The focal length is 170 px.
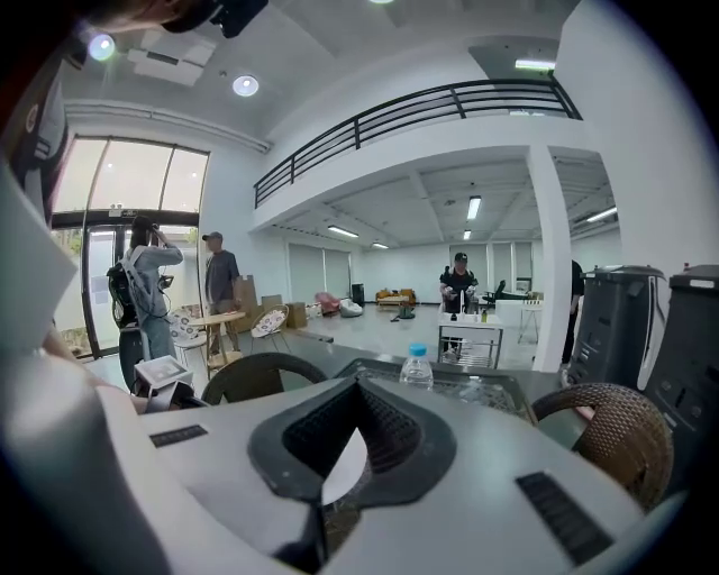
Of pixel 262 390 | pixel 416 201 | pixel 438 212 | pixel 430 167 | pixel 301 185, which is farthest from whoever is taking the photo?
pixel 438 212

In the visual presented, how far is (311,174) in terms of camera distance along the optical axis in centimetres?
223.4

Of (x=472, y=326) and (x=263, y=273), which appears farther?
(x=263, y=273)

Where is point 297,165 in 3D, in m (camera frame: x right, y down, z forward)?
(-1.206, -2.427, 2.652)

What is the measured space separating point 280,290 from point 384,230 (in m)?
3.39

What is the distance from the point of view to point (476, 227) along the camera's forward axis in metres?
4.11

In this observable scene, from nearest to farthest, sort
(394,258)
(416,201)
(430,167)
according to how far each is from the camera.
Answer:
(430,167) → (416,201) → (394,258)

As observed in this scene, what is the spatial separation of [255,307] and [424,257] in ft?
17.71

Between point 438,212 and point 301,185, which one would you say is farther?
point 438,212

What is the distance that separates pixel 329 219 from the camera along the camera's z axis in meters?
3.81

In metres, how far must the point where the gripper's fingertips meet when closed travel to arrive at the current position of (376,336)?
3.50

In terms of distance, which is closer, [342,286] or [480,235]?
[480,235]

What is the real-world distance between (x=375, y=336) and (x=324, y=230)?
3287 millimetres

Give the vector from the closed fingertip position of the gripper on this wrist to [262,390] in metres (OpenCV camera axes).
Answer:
(-0.442, 0.386, 0.544)

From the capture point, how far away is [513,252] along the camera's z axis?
4315 mm

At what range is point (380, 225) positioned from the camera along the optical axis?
4388mm

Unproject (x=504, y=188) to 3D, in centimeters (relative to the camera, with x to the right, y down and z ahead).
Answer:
(244.8, -180.4, 209.4)

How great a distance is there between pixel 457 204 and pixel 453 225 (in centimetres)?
126.0

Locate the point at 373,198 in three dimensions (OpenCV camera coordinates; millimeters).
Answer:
(233, -1784, 2910)

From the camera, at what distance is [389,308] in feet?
19.84

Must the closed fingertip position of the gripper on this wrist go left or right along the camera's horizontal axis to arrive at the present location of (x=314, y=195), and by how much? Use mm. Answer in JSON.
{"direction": "left", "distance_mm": 691}

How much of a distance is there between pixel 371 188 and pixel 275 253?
2909 mm

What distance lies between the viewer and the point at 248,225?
132.45 inches

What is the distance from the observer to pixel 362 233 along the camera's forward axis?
15.965 feet

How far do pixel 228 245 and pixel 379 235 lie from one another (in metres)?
4.00

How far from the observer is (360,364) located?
2.150 ft

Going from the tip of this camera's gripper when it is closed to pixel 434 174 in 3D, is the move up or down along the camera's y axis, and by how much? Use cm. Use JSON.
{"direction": "up", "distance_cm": 184.0}
